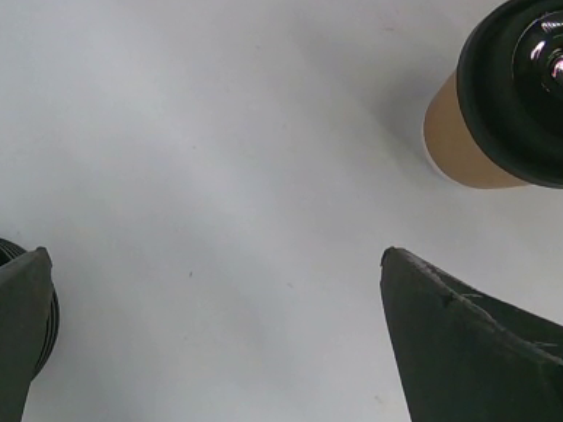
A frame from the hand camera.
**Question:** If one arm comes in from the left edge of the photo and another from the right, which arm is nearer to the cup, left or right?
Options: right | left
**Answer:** right

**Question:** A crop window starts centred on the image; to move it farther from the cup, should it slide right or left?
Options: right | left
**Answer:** left

